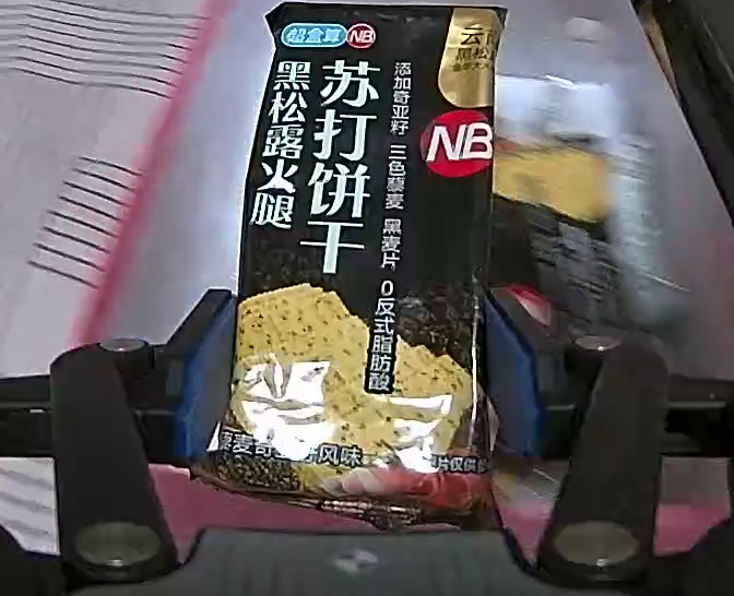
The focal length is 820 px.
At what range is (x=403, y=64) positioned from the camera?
0.166 metres

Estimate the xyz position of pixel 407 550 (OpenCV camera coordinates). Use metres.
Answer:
(0.003, 0.022, 0.068)

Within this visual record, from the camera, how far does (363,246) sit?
0.486 feet

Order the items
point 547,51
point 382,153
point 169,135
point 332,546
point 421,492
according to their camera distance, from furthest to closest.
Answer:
point 547,51
point 169,135
point 382,153
point 421,492
point 332,546

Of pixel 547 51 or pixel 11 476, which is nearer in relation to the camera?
pixel 11 476

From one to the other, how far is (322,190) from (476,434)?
0.176 ft

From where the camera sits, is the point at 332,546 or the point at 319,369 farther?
the point at 319,369

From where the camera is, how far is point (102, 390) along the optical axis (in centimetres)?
8.9

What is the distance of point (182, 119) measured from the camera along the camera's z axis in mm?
297

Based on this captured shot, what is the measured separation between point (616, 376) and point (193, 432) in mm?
55

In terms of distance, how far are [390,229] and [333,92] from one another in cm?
3.6

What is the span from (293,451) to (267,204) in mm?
47

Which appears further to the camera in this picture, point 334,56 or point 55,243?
point 55,243

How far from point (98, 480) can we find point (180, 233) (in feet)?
0.811

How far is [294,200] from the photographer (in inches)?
6.01

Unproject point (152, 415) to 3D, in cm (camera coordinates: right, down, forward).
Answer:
(-2.7, 1.6, 10.2)

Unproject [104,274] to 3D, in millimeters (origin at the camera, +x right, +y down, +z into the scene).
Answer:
(-80, -5, 242)

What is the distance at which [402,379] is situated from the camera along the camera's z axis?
0.460ft

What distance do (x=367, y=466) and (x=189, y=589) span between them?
7.6cm

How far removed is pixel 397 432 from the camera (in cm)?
13.8

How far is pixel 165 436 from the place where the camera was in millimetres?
103

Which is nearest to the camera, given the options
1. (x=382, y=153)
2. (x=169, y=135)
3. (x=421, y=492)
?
(x=421, y=492)

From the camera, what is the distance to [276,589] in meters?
0.062
